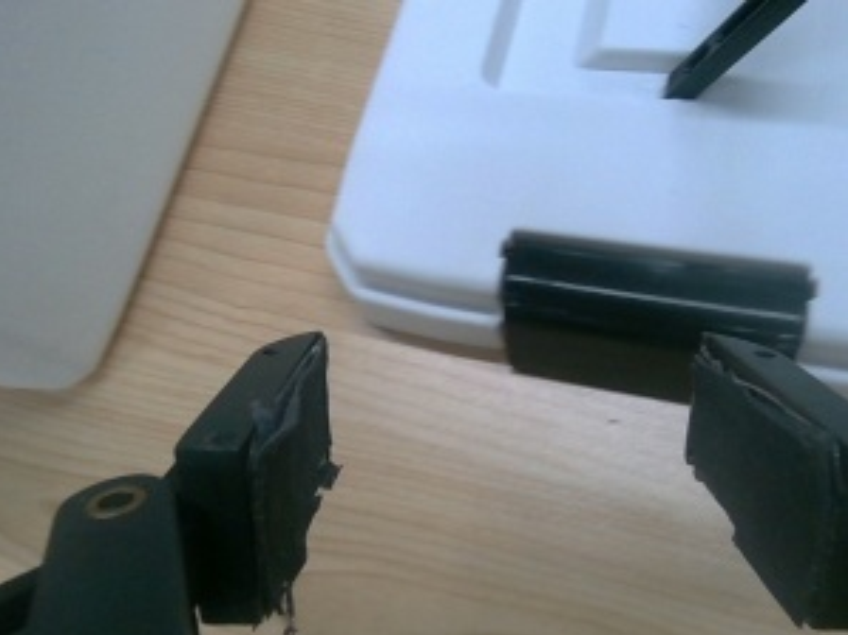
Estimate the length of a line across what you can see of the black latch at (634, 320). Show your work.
Physical size ≈ 6.7 cm
Edges: (501, 304), (800, 341)
Apparent size = √((800 - 501)² + (341 - 304)²) = 301 px
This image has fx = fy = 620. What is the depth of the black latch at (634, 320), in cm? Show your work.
Distance = focal length × physical size / apparent size = 620 × 6.7 / 301 = 13.8 cm
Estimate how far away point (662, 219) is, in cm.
14.8
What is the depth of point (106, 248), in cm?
19.0
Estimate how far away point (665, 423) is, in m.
0.160
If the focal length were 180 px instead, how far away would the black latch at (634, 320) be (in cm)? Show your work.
Distance = focal length × physical size / apparent size = 180 × 6.7 / 301 = 4.0 cm
